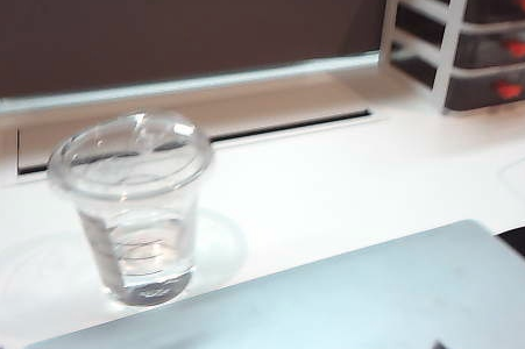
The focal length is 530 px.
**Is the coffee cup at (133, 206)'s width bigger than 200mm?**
no

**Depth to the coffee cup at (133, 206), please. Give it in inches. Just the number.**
11.4

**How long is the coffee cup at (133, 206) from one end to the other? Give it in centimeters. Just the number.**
11.7

